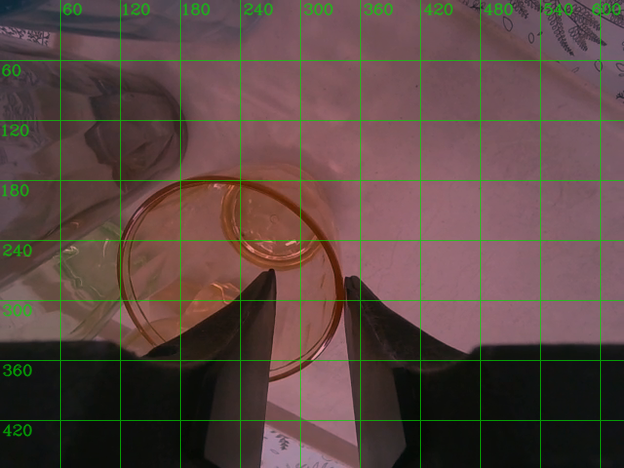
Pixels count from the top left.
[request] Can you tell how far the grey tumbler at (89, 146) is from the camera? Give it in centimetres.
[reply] I'd estimate 12.5 cm.
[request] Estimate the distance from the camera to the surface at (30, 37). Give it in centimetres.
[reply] Depth: 20.6 cm.
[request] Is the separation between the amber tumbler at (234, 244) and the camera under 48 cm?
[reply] yes
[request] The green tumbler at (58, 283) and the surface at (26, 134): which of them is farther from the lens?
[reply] The green tumbler at (58, 283) sits farther back.
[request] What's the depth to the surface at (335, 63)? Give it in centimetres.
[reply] It's about 19.0 cm away.
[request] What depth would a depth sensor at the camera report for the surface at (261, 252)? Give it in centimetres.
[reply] About 22.5 cm.
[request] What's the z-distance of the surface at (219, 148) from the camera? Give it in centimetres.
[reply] Somewhere near 21.2 cm.
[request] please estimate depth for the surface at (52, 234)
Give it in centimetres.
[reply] Close to 11.7 cm.
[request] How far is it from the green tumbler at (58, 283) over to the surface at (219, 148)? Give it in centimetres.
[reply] roughly 14.6 cm
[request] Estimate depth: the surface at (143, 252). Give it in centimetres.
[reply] I'd say 16.4 cm.
